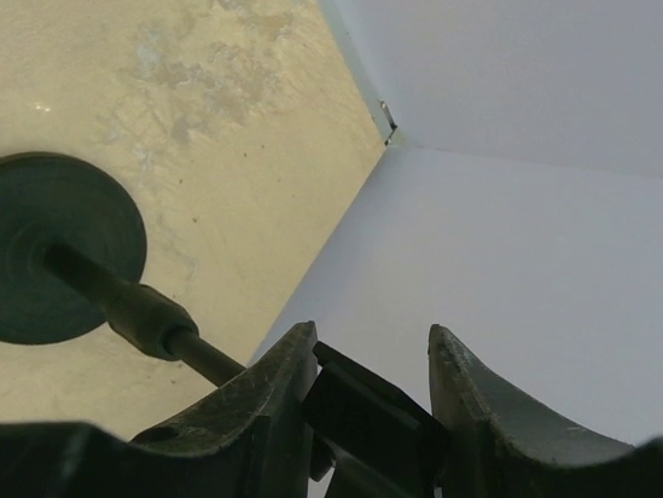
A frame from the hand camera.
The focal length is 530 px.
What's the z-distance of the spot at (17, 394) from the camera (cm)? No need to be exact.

32 cm.

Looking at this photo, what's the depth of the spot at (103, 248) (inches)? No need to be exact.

13 in.

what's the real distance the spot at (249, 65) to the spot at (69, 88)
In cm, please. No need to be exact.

13 cm.

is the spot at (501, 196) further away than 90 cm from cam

No.

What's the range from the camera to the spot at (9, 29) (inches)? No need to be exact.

11 in.

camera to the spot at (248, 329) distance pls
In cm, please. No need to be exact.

46 cm.

